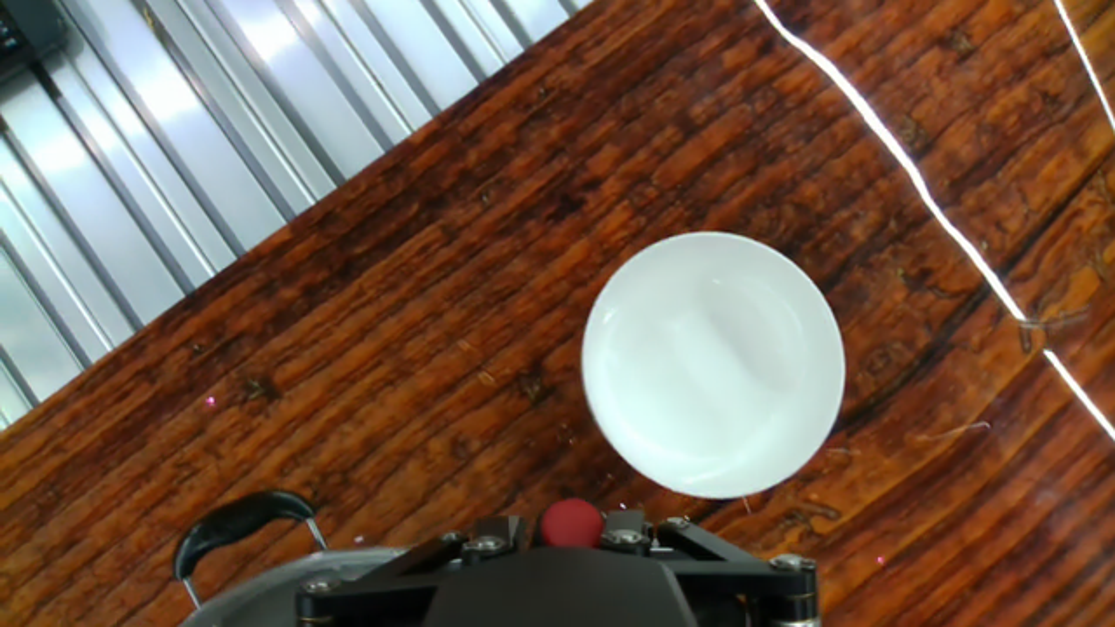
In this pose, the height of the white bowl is 2.5 in.
